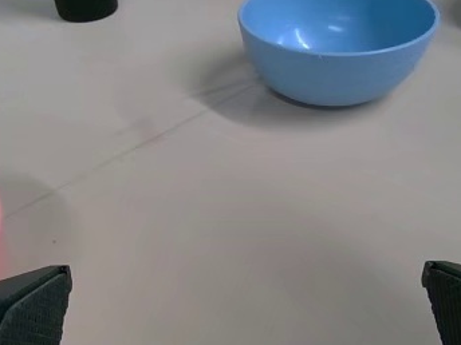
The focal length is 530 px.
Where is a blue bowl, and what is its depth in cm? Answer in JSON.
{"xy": [328, 40], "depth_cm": 43.0}
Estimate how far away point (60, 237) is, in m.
0.309
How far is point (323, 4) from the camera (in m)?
0.427
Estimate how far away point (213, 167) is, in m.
0.348
